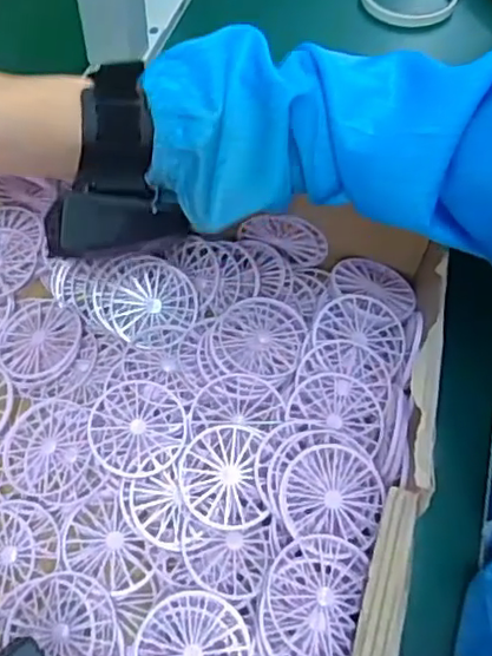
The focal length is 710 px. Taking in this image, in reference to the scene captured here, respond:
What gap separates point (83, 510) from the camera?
1.237 ft

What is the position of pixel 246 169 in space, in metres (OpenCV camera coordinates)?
(0.000, -0.078, 0.342)

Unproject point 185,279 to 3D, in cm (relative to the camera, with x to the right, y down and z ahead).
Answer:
(-3.6, -3.0, 42.3)

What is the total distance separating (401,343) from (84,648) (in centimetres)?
21.8

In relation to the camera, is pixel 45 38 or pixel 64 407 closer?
pixel 64 407

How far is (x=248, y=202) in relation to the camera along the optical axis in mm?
349

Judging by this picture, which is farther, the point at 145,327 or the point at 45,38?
the point at 45,38

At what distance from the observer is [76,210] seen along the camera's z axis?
0.341 meters

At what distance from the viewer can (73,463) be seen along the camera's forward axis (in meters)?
0.382

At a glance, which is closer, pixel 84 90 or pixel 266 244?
pixel 84 90

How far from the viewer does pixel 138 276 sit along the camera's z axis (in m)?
0.423

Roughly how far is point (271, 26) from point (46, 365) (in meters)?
0.475

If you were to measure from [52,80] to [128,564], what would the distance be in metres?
0.241

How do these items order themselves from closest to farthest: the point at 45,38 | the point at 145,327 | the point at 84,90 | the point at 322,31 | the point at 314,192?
1. the point at 84,90
2. the point at 314,192
3. the point at 145,327
4. the point at 322,31
5. the point at 45,38

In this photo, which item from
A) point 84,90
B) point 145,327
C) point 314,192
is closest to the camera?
point 84,90

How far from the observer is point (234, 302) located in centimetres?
42.3

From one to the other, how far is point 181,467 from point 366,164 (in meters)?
0.179

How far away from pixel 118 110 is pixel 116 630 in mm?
246

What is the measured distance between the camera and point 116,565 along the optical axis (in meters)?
0.365

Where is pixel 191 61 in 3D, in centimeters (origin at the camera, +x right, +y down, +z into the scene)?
(-2.7, -13.4, 34.4)

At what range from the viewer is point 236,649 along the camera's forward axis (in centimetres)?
33.3

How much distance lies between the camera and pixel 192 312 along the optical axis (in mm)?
420

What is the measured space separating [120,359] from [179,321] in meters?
0.041
